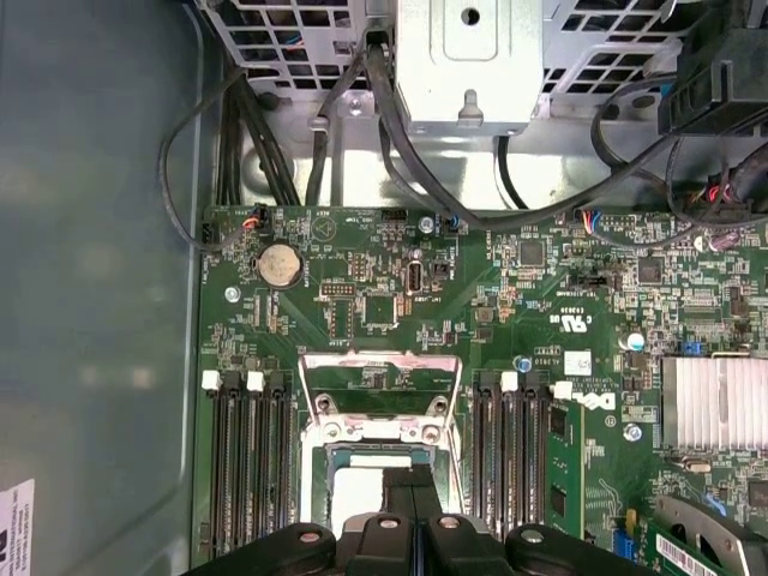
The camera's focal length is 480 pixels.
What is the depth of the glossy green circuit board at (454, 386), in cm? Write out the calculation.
Actual size: about 21.7 cm
Edges: (203, 386), (663, 386)
Size in pixels = 663 - 203 = 460 px
Distance from the camera = focal length * actual size / size in pixels = 480 * 21.7 / 460 = 22.6 cm
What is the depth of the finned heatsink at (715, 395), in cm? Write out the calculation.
Actual size: about 4.2 cm
Edges: (715, 358), (715, 449)
Size in pixels = 449 - 358 = 91 px
Distance from the camera = focal length * actual size / size in pixels = 480 * 4.2 / 91 = 22.2 cm
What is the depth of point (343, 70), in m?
0.226
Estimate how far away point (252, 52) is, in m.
0.211
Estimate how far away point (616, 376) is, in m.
0.229
